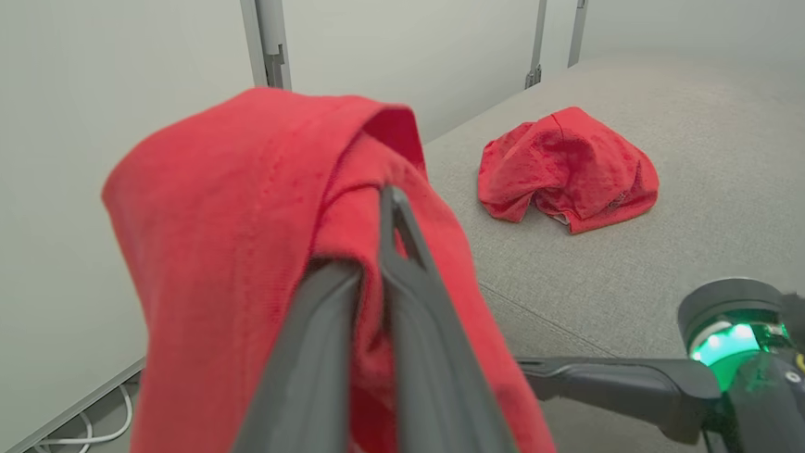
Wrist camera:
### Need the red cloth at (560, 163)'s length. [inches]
Around 7.2in

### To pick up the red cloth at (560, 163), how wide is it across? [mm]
Around 130mm

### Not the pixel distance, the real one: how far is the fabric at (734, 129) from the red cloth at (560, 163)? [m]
Around 0.435m

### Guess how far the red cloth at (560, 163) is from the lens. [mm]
Around 498mm

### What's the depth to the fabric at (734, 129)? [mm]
Around 715mm

